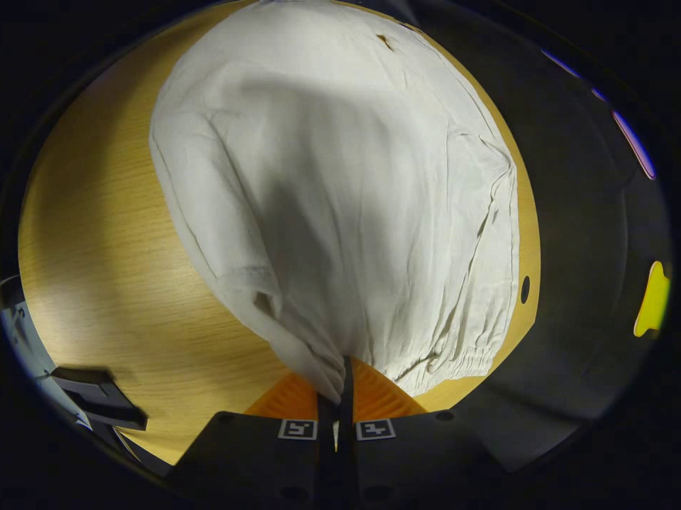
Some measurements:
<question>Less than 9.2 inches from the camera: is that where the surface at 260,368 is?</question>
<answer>Yep.</answer>
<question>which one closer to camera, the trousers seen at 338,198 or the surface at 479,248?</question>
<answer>The trousers seen at 338,198.</answer>
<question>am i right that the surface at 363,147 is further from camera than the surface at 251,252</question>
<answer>Yep.</answer>
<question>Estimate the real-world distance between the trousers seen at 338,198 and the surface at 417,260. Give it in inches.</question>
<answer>3.1 inches.</answer>
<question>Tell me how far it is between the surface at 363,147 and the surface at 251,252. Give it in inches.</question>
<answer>4.2 inches.</answer>
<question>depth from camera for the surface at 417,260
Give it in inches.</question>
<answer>6.4 inches.</answer>
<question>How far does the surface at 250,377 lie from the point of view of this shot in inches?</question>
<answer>4.5 inches.</answer>
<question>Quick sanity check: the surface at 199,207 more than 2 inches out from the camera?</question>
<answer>Yep.</answer>
